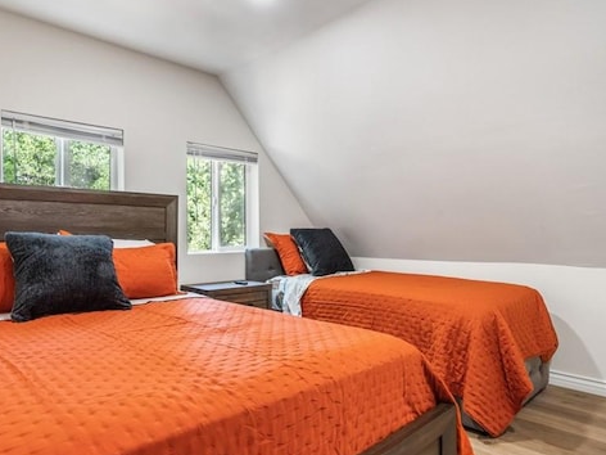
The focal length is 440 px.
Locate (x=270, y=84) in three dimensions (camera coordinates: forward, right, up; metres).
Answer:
(3.53, -0.27, 1.14)

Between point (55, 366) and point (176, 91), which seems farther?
point (176, 91)

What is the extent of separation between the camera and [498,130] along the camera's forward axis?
9.32 ft

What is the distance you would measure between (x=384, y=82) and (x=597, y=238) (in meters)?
1.71

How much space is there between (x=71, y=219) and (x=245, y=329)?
5.29 feet

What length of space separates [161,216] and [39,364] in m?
2.00

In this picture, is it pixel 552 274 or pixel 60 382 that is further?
pixel 552 274

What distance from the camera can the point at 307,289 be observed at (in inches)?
130

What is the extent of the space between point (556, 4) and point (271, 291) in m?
2.49

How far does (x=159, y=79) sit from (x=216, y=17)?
34.5 inches

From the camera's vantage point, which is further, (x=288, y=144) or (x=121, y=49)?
(x=288, y=144)

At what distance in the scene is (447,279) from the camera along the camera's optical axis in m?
3.49

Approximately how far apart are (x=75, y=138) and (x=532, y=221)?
10.5 ft

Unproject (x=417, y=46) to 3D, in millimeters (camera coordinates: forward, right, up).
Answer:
(2724, 686, 1082)

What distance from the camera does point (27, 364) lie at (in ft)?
3.79

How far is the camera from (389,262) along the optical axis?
427 centimetres

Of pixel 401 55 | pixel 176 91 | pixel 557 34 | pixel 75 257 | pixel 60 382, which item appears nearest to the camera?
pixel 60 382

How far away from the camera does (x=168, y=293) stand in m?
2.44

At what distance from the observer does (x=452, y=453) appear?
1506 mm

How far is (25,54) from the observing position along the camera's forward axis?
8.77ft

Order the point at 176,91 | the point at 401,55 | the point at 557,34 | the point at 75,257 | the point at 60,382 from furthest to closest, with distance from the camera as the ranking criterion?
the point at 176,91, the point at 401,55, the point at 557,34, the point at 75,257, the point at 60,382

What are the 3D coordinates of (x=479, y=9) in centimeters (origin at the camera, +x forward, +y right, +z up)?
(241, 92, 114)

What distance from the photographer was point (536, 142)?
2771mm
